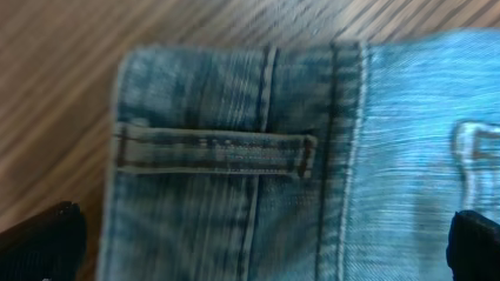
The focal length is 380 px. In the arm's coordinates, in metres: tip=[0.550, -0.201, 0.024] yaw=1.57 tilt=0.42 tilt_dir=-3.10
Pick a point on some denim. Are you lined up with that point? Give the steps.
Denim: at (304, 158)
Spot straight below the gripper: (267, 201)
Offset right in the picture ≈ 0.011 m
Offset up in the picture ≈ 0.013 m
Picture right, in the arm's axes = (cos(yaw), sin(yaw)) = (cos(1.57), sin(1.57)) = (0.001, 1.000)
Picture up, in the arm's axes = (-sin(yaw), cos(yaw)) = (-1.000, 0.001)
Move = offset right × picture right + offset up × picture up = 0.011 × (0.001, 1.000) + 0.013 × (-1.000, 0.001) = (-0.013, 0.011) m
New position = tip + move = (0.550, -0.201) + (-0.013, 0.011) = (0.537, -0.190) m
Length of the move = √((-0.013)² + 0.011²) = 0.017 m
Lined up (within 0.02 m)? 0.017 < 0.02, so yes
